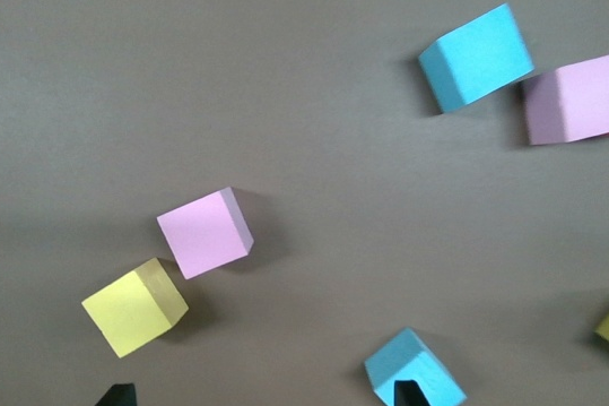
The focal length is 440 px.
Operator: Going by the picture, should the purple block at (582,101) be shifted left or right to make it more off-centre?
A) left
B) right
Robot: B)
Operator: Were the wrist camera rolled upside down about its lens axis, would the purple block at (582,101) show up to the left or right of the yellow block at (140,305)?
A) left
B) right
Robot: A)
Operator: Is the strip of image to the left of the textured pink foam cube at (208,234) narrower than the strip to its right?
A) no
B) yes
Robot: B)
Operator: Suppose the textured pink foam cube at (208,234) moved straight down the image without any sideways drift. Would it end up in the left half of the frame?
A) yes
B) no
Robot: A)
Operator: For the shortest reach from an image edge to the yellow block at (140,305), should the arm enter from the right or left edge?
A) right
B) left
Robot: B)
